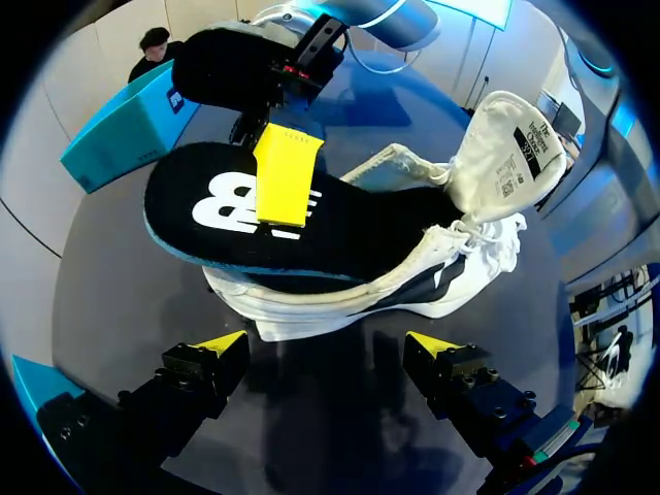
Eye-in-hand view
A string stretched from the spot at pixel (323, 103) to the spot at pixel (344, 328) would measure 38.1 cm.
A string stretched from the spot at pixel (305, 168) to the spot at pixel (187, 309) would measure 18.8 cm.
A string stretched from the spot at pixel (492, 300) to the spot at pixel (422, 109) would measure 39.0 cm.
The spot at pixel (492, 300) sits 18.9 cm from the camera.
